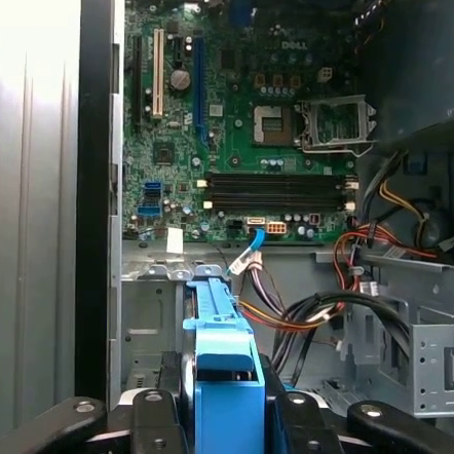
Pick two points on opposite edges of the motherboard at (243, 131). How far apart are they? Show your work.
Physical size ≈ 21.8 cm
Edges: (241, 239), (247, 24)
Size in pixels = √((247 - 241)² + (239 - 24)²) = 215 px
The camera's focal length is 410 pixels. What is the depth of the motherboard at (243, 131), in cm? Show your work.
Distance = focal length × physical size / size in pixels = 410 × 21.8 / 215 = 41.6 cm
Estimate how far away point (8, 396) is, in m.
0.40
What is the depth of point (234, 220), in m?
0.40
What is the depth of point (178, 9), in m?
0.41
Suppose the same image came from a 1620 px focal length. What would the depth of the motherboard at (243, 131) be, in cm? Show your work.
Distance = focal length × physical size / size in pixels = 1620 × 21.8 / 215 = 164.3 cm
